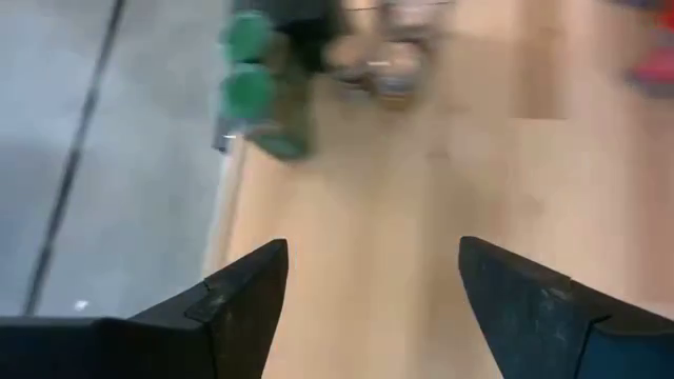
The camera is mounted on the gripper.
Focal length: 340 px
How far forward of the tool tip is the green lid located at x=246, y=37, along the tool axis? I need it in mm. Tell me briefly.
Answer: 173 mm along the approach axis.
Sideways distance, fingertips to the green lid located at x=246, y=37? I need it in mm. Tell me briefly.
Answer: Best guess: 78 mm left.
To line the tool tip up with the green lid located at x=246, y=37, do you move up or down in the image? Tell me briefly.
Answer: The gripper should go up.
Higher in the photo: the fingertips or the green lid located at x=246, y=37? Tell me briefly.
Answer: The green lid located at x=246, y=37 is higher in the photo.
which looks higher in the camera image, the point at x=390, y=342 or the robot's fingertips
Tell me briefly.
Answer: The robot's fingertips are higher in the camera image.
